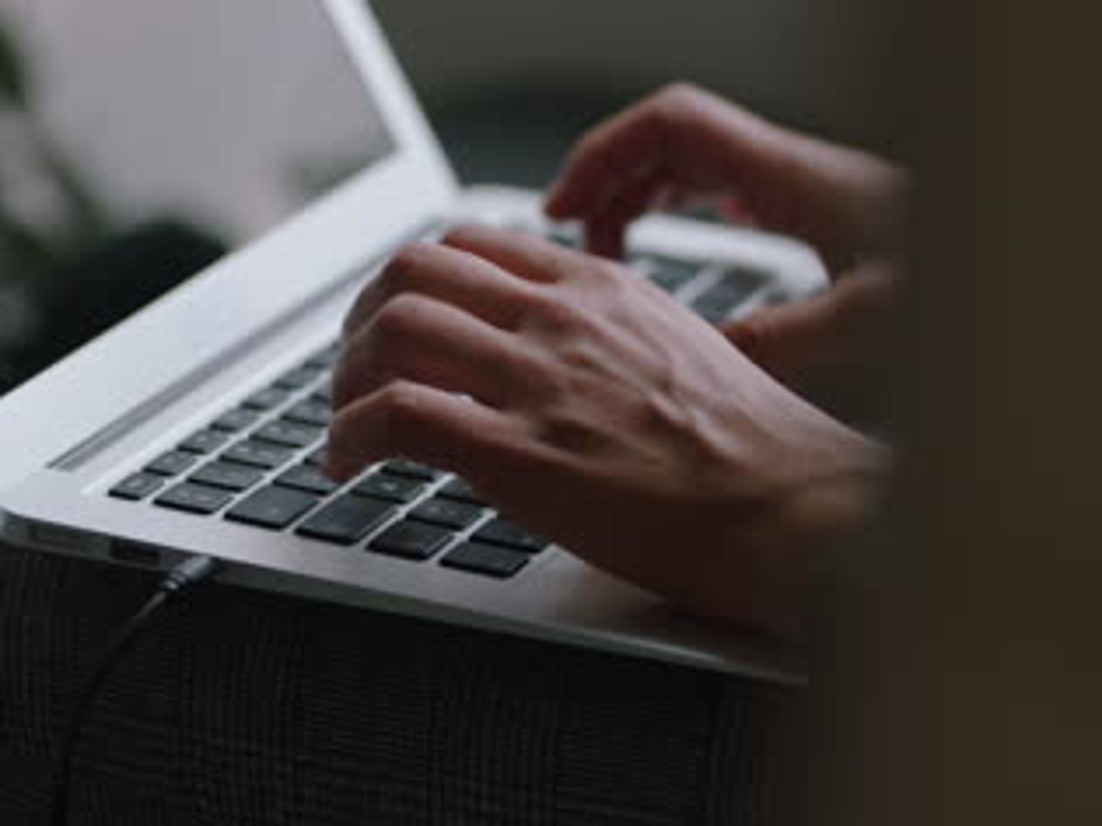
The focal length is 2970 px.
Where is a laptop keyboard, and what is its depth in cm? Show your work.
Location: (390, 495)
Endpoints: (110, 495), (767, 285)
Apparent size = √((767 − 110)² + (495 − 285)²) = 690 px
True size ≈ 19.6 cm
Depth = focal length × true size ÷ apparent size = 2970 × 19.6 ÷ 690 = 84.4 cm
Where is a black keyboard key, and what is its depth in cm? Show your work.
Location: (348, 519)
Endpoints: (299, 533), (393, 509)
Apparent size = √((393 − 299)² + (533 − 509)²) = 97 px
True size ≈ 2.7 cm
Depth = focal length × true size ÷ apparent size = 2970 × 2.7 ÷ 97 = 82.7 cm
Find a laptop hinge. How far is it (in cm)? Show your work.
Location: (229, 355)
Endpoints: (50, 467), (442, 218)
Apparent size = √((442 − 50)² + (467 − 218)²) = 464 px
True size ≈ 14.0 cm
Depth = focal length × true size ÷ apparent size = 2970 × 14.0 ÷ 464 = 89.6 cm
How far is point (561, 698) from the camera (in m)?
0.761
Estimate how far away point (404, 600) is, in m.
0.774
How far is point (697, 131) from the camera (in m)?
0.992
